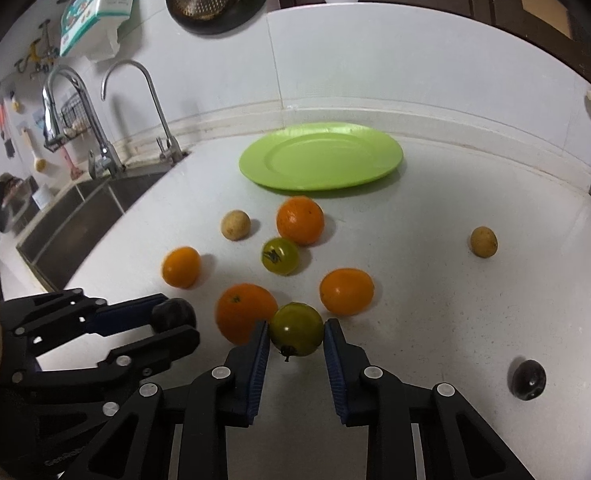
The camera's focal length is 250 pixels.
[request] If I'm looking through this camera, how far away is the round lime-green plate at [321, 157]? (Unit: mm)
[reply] 322 mm
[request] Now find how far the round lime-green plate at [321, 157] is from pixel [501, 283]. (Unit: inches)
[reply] 10.4 in
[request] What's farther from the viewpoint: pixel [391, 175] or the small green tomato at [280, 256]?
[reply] pixel [391, 175]
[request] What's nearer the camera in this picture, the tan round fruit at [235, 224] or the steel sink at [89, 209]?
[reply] the tan round fruit
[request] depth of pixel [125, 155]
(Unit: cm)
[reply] 60.2 cm
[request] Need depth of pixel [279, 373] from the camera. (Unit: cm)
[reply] 13.4 cm
